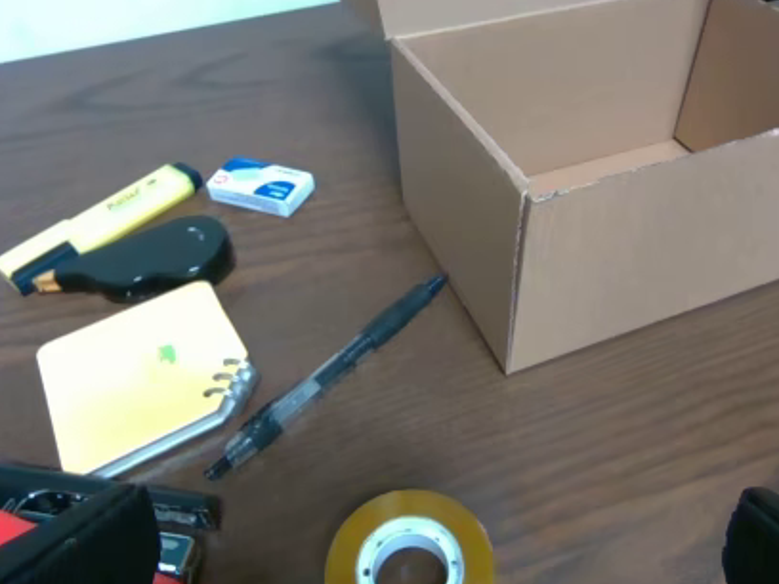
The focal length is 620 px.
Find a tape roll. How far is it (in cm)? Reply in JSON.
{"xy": [421, 520], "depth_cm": 21.4}
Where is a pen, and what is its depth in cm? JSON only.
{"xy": [272, 420], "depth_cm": 25.6}
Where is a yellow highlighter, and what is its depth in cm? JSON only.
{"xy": [170, 184], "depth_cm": 36.0}
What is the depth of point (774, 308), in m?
0.30
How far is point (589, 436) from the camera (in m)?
0.26
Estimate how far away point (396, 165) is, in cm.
39.3
